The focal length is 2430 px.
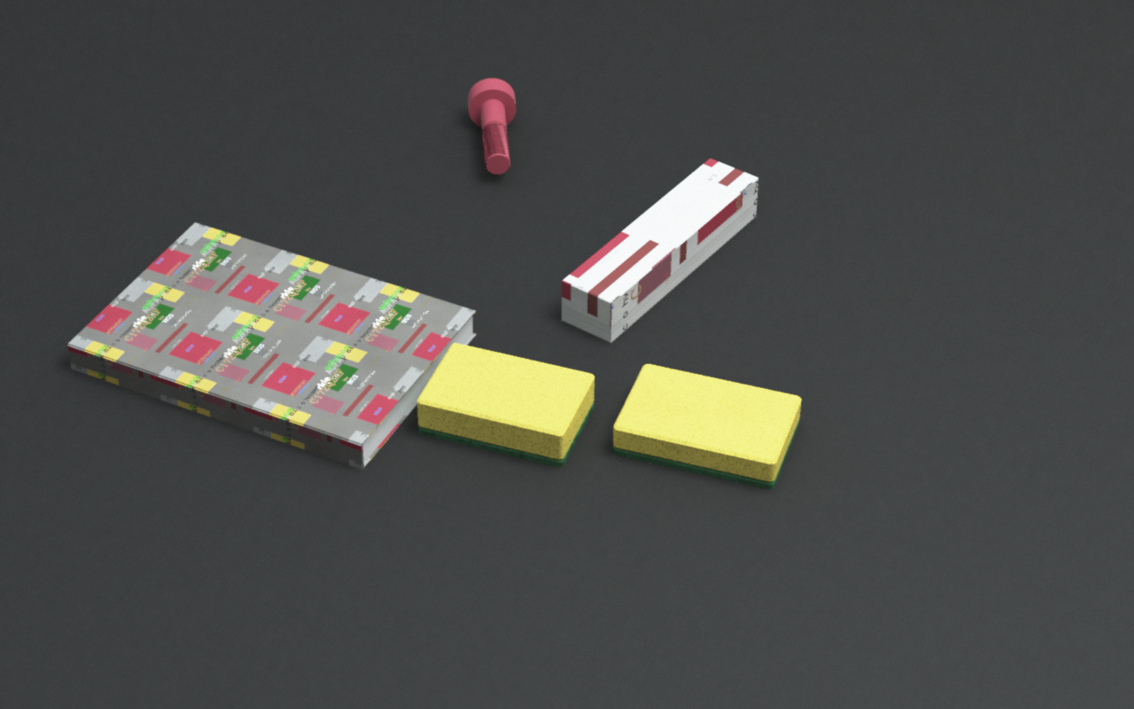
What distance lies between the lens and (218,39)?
2061 mm

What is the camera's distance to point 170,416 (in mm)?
1679

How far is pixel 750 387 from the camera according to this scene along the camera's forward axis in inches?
65.63

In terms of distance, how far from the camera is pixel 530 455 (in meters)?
1.64

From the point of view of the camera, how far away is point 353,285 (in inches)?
69.26

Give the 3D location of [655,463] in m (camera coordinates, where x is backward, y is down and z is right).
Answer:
(-1.642, 0.073, 0.059)

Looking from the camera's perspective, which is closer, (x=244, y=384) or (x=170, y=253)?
(x=244, y=384)

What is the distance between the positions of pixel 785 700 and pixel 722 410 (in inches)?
9.61

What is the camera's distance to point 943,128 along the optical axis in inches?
77.24

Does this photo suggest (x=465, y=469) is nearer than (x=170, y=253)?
Yes

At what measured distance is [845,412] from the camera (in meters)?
1.69

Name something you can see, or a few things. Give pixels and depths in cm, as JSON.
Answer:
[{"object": "box", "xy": [658, 250], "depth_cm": 176.9}, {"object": "sponge", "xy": [707, 426], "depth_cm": 163.5}]

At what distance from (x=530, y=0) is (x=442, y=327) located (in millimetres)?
489

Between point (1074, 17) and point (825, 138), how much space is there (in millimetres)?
297

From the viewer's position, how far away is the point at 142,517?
1.60 metres

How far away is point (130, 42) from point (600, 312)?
560mm

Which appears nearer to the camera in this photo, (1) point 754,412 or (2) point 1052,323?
(1) point 754,412

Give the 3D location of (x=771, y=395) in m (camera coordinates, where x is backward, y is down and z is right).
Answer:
(-1.661, 0.028, 0.139)
